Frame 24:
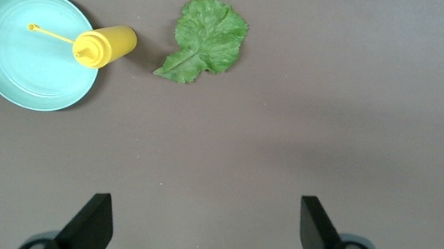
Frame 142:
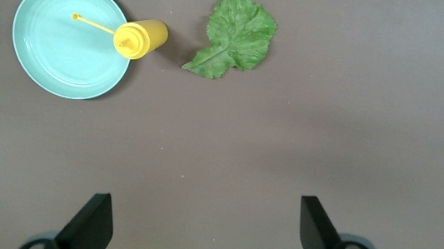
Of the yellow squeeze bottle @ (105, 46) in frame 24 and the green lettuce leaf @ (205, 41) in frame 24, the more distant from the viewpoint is the green lettuce leaf.
